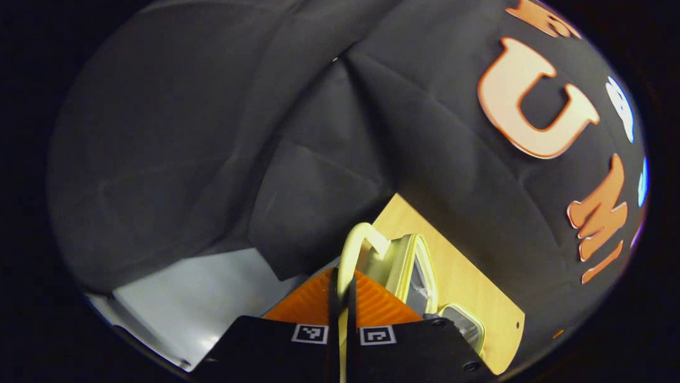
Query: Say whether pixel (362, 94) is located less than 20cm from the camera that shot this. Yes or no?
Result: No.
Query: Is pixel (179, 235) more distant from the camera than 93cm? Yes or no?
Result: No.
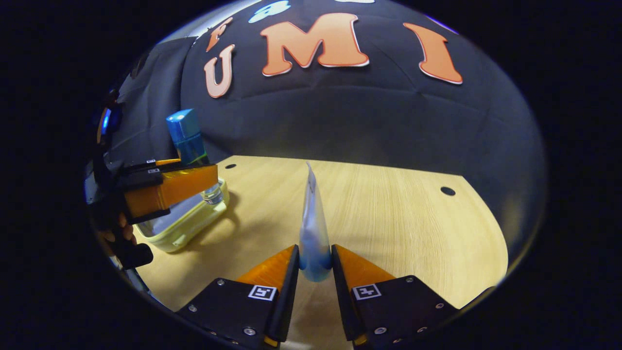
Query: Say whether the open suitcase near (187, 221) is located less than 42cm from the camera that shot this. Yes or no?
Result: Yes.
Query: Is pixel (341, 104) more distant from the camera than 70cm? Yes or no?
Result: No.
